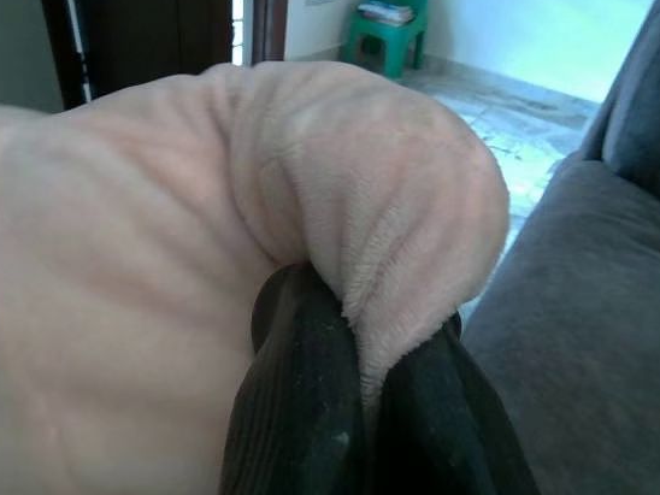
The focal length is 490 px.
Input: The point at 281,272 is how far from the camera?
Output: 3.1 inches
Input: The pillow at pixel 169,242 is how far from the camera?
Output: 4.1 inches
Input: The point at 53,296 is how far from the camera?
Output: 3.8 inches
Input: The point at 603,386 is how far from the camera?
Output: 13.0 inches
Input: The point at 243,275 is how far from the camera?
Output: 4.1 inches
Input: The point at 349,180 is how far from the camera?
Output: 2.9 inches
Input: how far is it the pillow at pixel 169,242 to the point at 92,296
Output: 0.7 inches
